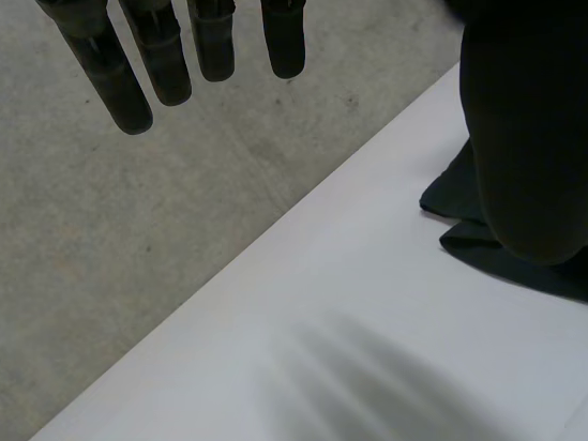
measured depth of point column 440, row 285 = 0.310 metres
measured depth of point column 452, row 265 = 0.318 metres
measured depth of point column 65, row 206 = 0.586 metres
